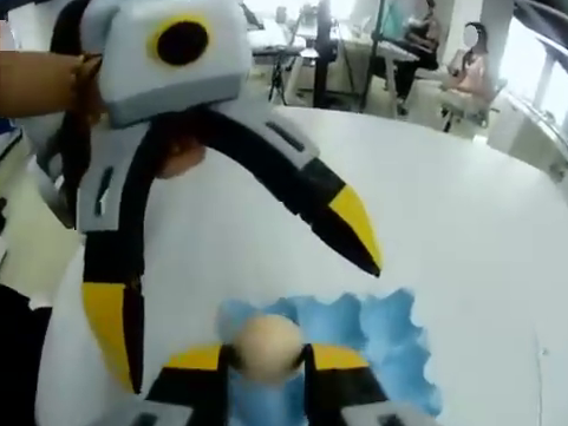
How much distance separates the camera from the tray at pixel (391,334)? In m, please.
0.159 m

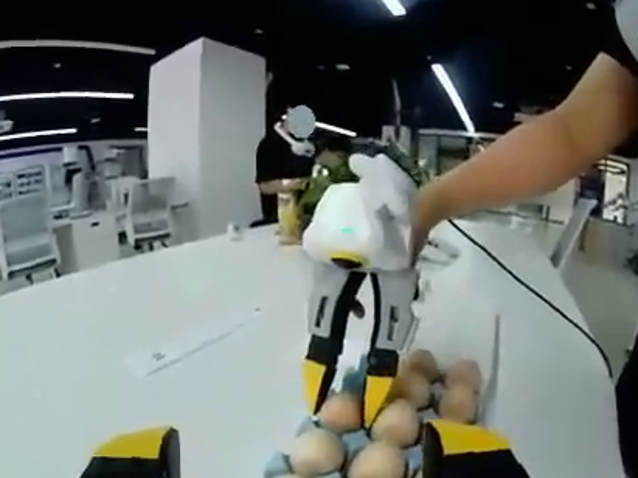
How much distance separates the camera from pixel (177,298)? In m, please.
0.587 m

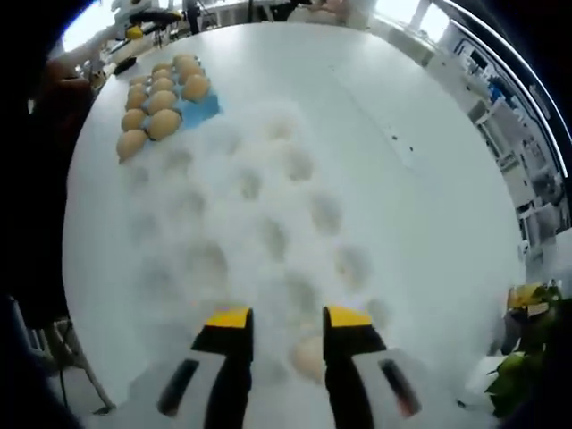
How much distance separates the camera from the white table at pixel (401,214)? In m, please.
0.192 m

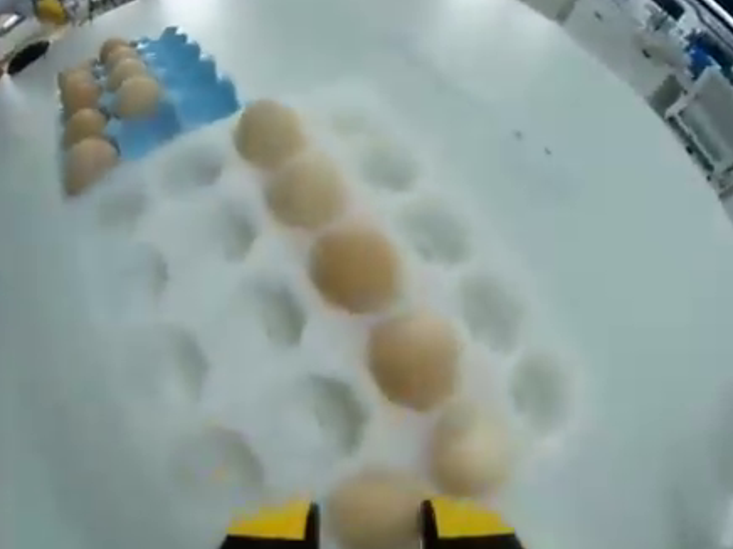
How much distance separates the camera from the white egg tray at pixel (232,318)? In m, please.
0.155 m

